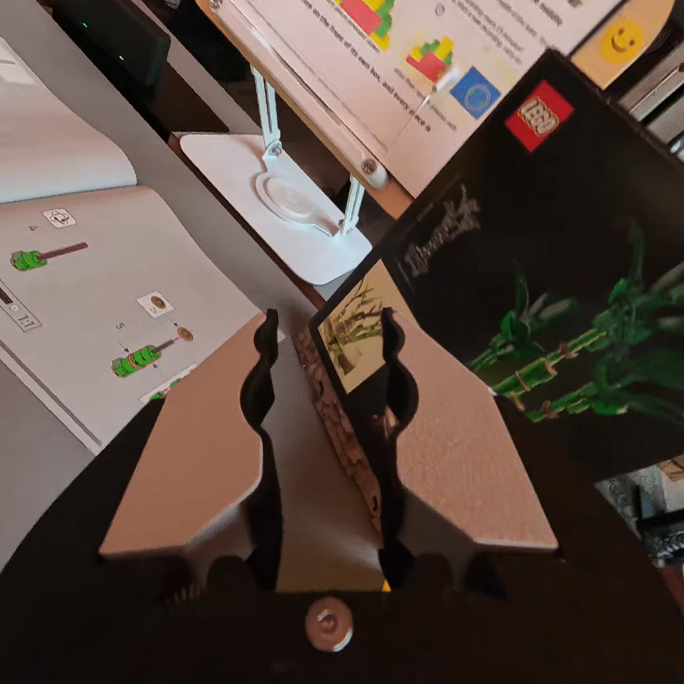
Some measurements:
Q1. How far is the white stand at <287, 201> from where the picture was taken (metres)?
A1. approximately 0.465 m

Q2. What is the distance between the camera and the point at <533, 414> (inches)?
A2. approximately 8.3 in

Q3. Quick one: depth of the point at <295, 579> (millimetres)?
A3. approximately 242 mm

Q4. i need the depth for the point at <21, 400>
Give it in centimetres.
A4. approximately 21.5 cm

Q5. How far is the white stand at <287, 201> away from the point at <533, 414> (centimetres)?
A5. approximately 36.4 cm

